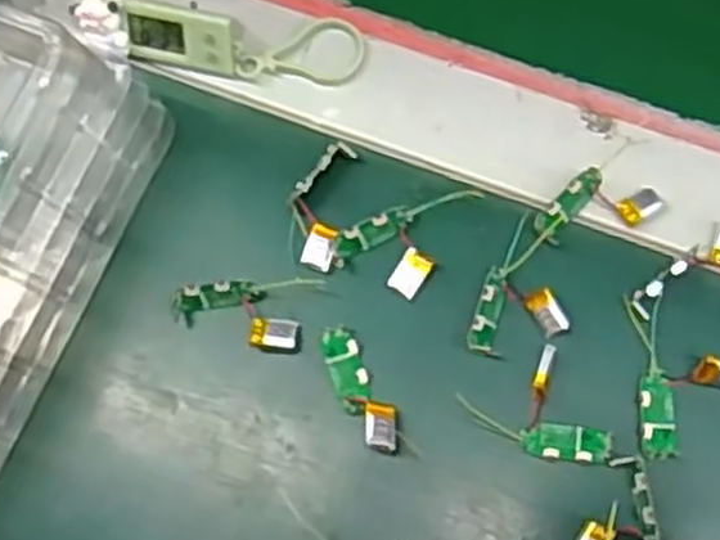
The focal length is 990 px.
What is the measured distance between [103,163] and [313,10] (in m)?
0.096

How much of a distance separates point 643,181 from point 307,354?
0.413ft

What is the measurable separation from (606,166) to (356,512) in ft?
0.459

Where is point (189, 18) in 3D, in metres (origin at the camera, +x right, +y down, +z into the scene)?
(-0.059, -0.089, 0.358)

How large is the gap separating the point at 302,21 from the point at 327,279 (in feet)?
0.321

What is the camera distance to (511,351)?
320 mm

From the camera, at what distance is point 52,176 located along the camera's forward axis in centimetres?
32.1

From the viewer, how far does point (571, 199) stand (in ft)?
1.056

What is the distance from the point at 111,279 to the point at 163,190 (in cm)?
3.6

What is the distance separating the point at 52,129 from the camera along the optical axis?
317 mm

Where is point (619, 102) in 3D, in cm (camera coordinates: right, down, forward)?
(9.2, -6.0, 34.3)

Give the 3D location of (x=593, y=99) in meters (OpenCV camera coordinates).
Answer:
(0.082, -0.060, 0.344)

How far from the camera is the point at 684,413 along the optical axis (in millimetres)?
303

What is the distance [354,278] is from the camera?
33.4cm

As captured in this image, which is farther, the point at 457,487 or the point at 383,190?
the point at 383,190

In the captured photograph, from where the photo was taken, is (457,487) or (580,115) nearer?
(457,487)

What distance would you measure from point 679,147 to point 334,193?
12.0 centimetres

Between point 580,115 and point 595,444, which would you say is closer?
point 595,444

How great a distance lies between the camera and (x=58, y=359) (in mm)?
347

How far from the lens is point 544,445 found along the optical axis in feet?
1.002

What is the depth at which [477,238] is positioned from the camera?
1.081 feet
